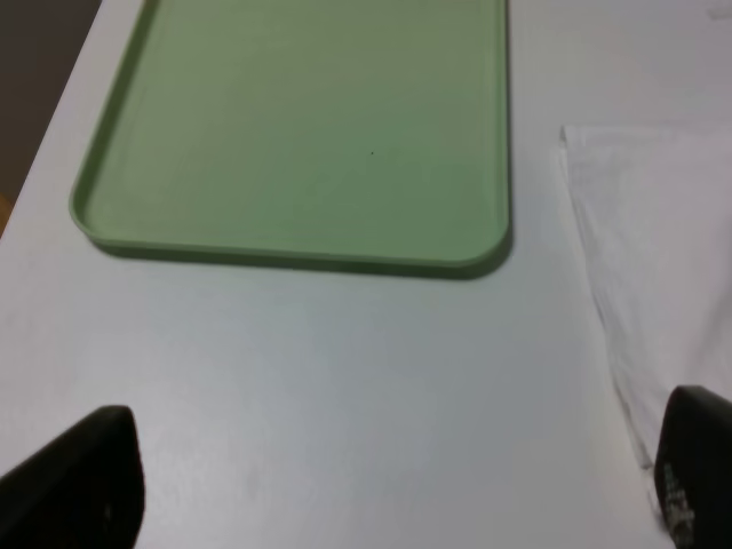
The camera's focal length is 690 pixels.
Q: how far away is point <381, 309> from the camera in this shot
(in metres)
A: 0.353 metres.
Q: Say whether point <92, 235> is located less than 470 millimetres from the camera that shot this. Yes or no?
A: Yes.
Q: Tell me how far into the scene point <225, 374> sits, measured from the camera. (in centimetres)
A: 33.7 centimetres.
